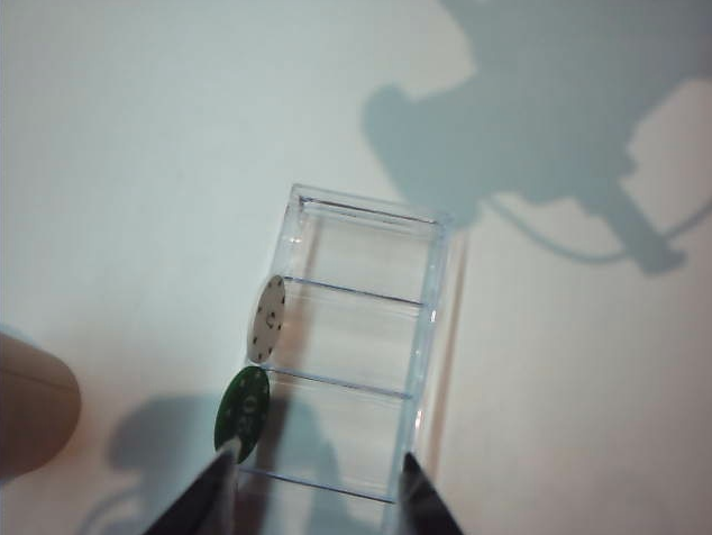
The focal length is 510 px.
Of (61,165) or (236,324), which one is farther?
(61,165)

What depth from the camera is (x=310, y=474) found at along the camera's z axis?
0.217m

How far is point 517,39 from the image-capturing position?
0.287 metres

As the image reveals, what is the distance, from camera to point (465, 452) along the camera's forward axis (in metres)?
0.220

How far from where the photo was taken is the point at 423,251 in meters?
0.248

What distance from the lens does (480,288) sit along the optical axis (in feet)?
0.796

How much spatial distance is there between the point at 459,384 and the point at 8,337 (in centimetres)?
18.2

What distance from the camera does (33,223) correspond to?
25.3 centimetres

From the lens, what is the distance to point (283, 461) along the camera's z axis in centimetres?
21.9

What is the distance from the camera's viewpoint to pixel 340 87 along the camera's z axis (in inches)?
10.94

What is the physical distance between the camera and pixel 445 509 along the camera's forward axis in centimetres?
8.2

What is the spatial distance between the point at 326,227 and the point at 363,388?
8.0 cm

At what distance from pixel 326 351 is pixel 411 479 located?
5.74 inches

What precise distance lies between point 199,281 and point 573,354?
0.178m

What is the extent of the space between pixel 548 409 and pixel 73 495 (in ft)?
0.677

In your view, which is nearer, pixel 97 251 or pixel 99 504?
pixel 99 504

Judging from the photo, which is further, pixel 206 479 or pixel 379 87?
pixel 379 87

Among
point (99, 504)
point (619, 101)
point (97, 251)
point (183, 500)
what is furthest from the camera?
point (619, 101)

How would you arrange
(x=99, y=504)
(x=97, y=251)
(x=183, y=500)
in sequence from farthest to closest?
(x=97, y=251) → (x=99, y=504) → (x=183, y=500)

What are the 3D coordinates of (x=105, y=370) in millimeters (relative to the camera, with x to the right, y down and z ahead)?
(-112, 46, 232)

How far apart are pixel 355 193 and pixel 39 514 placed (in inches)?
7.73

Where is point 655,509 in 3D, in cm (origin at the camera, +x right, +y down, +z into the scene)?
(12.6, 10.2, 21.3)

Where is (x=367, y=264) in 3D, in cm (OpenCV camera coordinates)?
(0.6, -0.1, 24.6)
